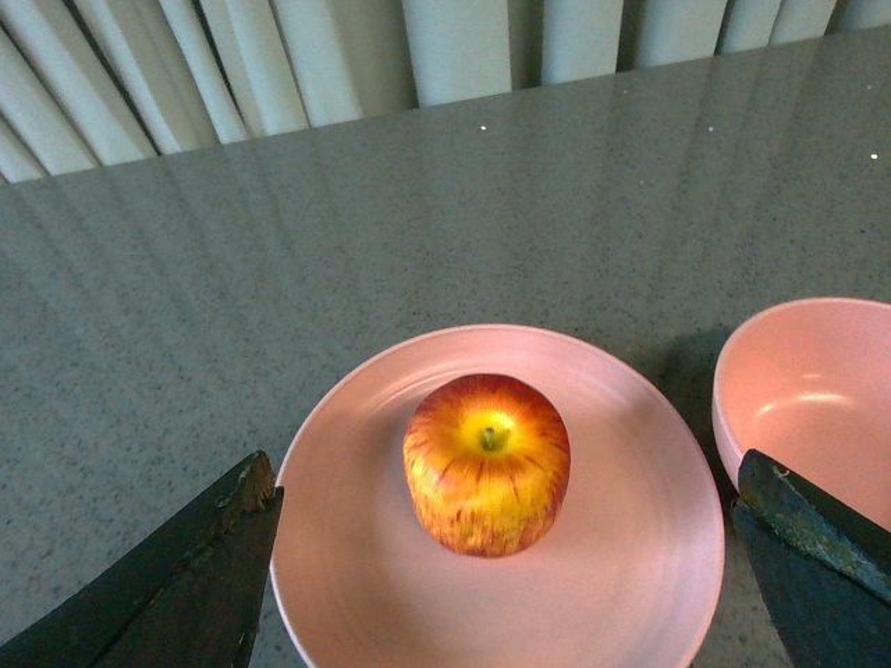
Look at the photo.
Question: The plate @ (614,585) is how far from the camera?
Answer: Approx. 23.4 cm

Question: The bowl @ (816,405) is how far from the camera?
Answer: Approx. 27.9 cm

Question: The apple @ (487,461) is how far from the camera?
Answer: Approx. 20.6 cm

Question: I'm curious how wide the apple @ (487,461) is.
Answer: Approx. 6.4 cm

